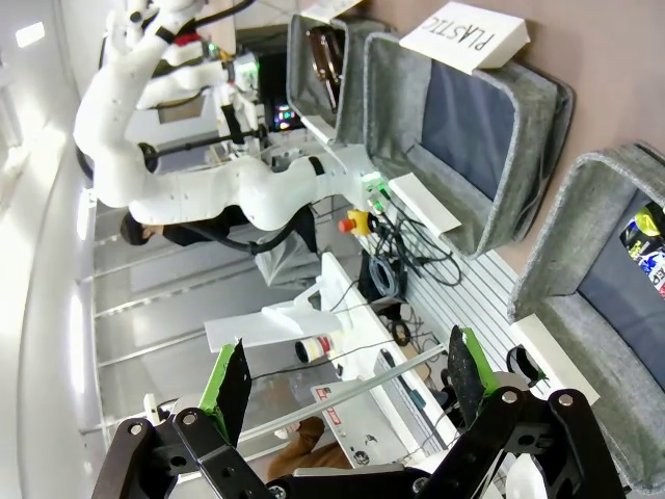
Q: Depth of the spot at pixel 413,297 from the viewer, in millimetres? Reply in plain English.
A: The distance between the lens and the spot at pixel 413,297 is 1050 millimetres.
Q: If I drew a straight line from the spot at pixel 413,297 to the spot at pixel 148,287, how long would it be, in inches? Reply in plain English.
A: The vector from the spot at pixel 413,297 to the spot at pixel 148,287 has a length of 129.4 inches.
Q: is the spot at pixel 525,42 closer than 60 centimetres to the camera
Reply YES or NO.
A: YES
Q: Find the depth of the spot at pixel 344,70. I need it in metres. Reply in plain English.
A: Measured from the camera, the spot at pixel 344,70 is 0.551 metres away.
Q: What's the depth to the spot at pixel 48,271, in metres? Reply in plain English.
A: From the viewpoint of this photo, the spot at pixel 48,271 is 2.572 metres away.
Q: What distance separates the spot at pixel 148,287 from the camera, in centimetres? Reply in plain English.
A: From the lens, the spot at pixel 148,287 is about 356.0 centimetres away.
